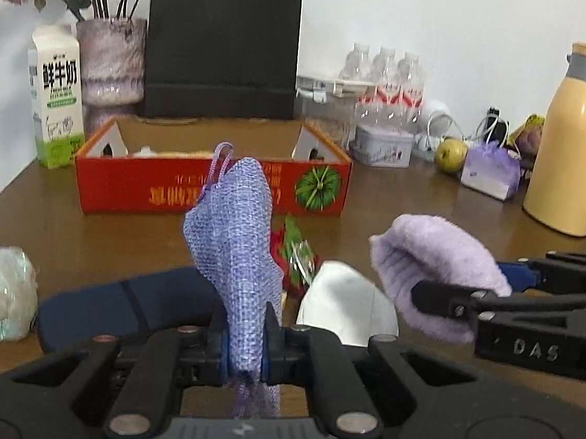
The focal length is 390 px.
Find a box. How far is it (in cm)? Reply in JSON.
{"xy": [305, 168], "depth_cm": 44.8}
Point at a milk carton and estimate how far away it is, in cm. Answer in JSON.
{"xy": [54, 54], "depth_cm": 51.2}
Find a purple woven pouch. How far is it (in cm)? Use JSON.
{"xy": [247, 274], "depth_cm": 12.2}
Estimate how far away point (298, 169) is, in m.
0.448
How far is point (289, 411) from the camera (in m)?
0.219
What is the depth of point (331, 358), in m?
0.085
